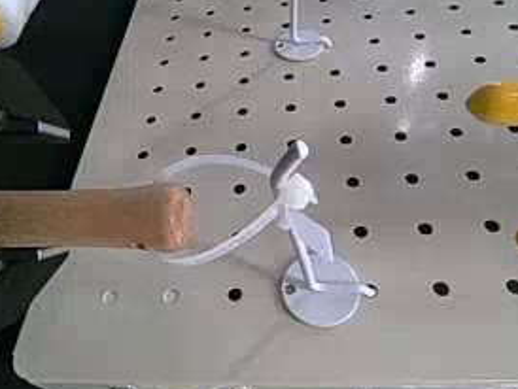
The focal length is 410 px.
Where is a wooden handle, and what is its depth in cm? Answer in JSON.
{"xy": [135, 218], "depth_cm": 11.1}
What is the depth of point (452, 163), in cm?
20.6
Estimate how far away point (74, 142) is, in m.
0.284
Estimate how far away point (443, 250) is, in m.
0.179
